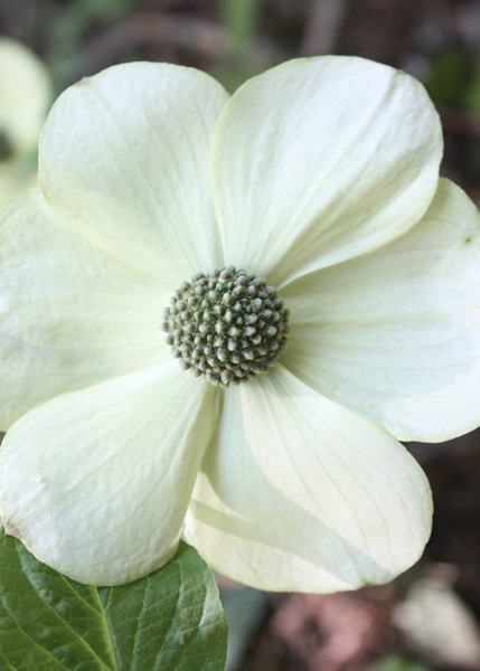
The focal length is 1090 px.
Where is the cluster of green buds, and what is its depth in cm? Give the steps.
Pixel: (226, 325)
Edges: (162, 323), (289, 328)
Span in the image = √((289 - 162)² + (328 - 323)²) = 127 px
Actual span ≈ 2.0 cm
Distance = focal length · actual span / span in the image = 1090 · 2.0 / 127 = 17.2 cm
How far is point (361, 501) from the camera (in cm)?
16.6
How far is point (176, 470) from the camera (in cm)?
16.9
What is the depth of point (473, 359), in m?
0.164
